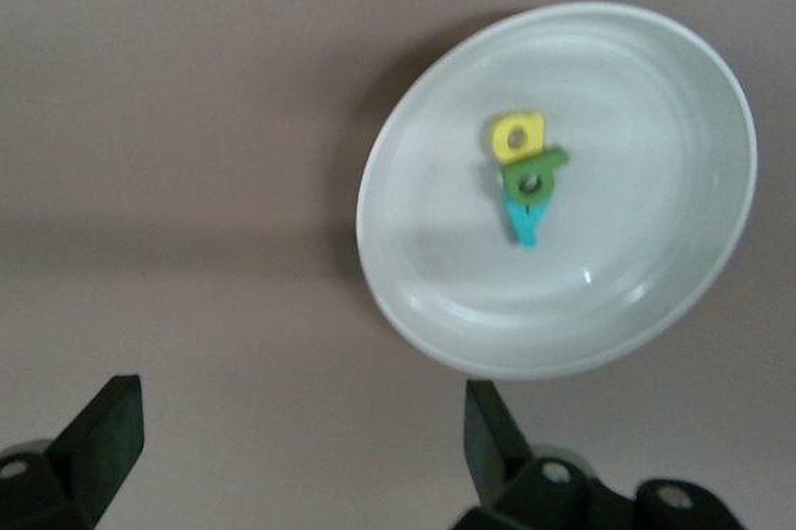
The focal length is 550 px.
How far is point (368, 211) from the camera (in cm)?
26.7
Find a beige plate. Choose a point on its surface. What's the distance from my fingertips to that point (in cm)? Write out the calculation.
Where the fingertips would meet: at (308, 391), depth ~ 16.4 cm
Beige plate: at (654, 274), depth ~ 30.3 cm
Ahead = object depth - fingertip depth = 30.3 - 16.4 = 13.9 cm
Right of the fingertips ~ 18.2 cm
Down from the fingertips ~ -1.3 cm
Straight-line distance = sqrt(ahead**2 + right**2 + down**2) = sqrt(13.9**2 + 18.2**2 + (-1.3)**2) = 22.9 cm
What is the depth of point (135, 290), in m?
0.30
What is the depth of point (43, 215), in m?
0.28
